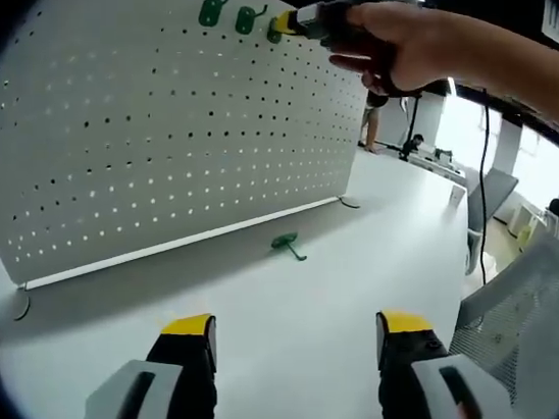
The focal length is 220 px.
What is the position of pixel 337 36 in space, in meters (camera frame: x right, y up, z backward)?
(0.057, 0.186, -0.169)

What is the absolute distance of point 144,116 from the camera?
18.8 cm

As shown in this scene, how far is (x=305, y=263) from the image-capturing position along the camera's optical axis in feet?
0.96

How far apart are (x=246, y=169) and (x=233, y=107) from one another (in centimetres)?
9.6

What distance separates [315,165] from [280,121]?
135 mm

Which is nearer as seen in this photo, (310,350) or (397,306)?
(310,350)

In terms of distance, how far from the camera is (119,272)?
21.4 centimetres

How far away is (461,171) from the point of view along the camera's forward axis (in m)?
2.75

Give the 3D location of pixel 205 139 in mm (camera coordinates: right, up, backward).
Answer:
(-94, 89, -252)

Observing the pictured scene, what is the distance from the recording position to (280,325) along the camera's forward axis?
196 mm

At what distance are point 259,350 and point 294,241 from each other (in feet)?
0.64

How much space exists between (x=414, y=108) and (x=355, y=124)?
6.266ft

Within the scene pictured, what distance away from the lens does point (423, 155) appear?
3114 mm

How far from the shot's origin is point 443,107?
12.139ft

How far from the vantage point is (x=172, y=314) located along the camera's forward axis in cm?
18.5

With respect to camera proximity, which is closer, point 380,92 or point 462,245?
point 380,92

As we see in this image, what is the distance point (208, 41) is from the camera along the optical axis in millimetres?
188

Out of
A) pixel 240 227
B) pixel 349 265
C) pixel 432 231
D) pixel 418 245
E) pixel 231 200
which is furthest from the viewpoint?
pixel 432 231

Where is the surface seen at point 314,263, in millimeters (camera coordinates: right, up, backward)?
(49, -76, -296)

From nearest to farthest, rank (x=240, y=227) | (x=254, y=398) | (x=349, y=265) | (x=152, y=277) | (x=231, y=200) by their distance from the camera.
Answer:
(x=254, y=398) → (x=152, y=277) → (x=349, y=265) → (x=231, y=200) → (x=240, y=227)

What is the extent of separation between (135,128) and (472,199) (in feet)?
4.95

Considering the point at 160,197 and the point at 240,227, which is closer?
the point at 160,197

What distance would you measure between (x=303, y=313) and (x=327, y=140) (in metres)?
0.33
